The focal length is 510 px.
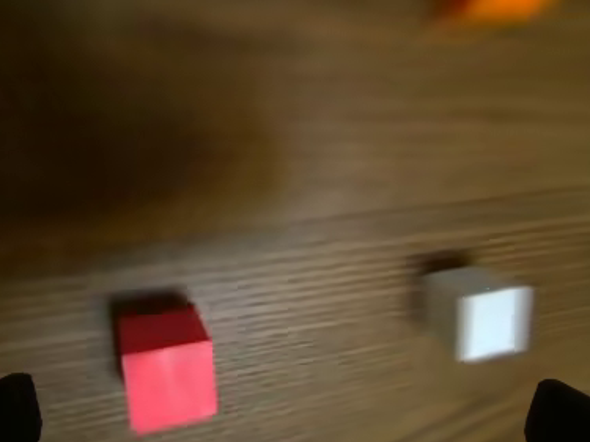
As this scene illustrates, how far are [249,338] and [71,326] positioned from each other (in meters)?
0.06

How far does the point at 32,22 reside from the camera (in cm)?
13.6

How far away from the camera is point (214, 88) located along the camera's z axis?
157 millimetres

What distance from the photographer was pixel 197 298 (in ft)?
0.55

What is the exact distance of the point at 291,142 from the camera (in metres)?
0.17

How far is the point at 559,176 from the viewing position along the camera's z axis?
0.689ft

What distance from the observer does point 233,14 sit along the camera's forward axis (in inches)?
6.13

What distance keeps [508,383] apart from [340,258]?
106mm

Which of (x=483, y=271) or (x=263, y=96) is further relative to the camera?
(x=483, y=271)

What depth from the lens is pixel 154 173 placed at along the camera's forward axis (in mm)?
156

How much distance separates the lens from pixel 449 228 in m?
0.20

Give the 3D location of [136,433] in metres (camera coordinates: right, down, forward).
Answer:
(-0.054, 0.073, 0.172)

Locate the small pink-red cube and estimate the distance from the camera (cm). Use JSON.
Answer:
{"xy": [165, 365], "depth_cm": 14.1}

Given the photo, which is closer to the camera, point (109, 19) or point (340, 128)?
point (109, 19)

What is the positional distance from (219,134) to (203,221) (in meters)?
0.03

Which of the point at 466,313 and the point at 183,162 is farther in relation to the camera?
the point at 466,313

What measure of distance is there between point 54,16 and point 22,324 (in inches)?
3.57

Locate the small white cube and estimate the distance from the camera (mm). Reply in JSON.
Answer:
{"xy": [479, 312], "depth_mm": 179}

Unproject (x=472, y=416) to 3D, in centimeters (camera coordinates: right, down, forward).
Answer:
(7.7, 8.5, 22.4)
